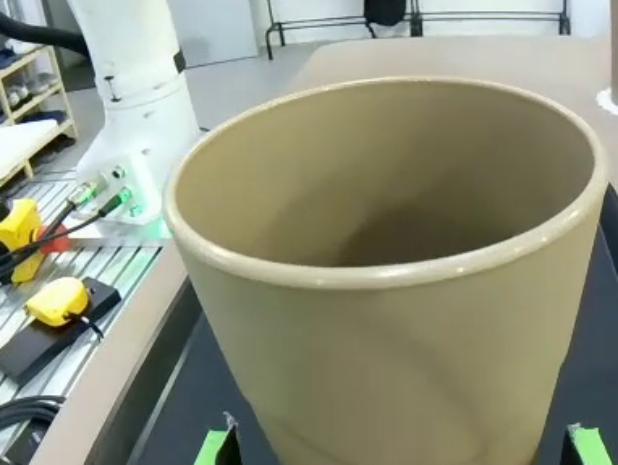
the spot at pixel (495, 206) distance to camera (centimeters):
15
real distance the spot at pixel (321, 20) to the spot at pixel (131, 98) (centimeters):
347
depth of the spot at pixel (321, 20) (centimeters):
388
larger camera distance the spot at pixel (21, 413) or the spot at pixel (567, 261):
spot at pixel (21, 413)
relative depth the spot at pixel (112, 8) wrt the spot at pixel (565, 123) (centimeters):
48
the spot at pixel (131, 98) depth estimate (centimeters):
67
the spot at pixel (565, 123) to the spot at pixel (21, 413) straight line (centimeters):
51
